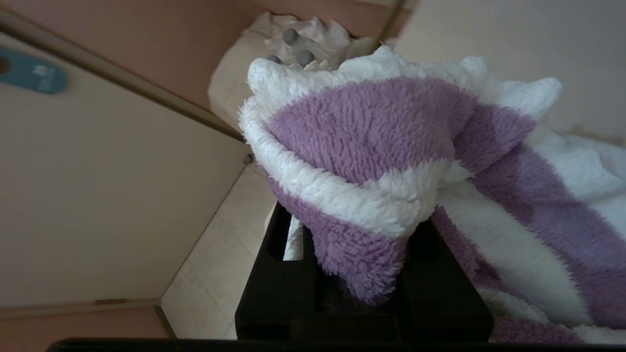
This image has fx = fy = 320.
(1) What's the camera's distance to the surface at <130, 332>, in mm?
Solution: Its depth is about 1448 mm.
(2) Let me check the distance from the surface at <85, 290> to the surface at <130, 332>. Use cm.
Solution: 27.9 cm
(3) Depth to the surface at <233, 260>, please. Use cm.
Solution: Maybe 147.5 cm.
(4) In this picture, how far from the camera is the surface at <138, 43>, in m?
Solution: 1.029 m from the camera.
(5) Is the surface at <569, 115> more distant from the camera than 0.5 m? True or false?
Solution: false
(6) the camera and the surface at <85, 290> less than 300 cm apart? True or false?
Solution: true
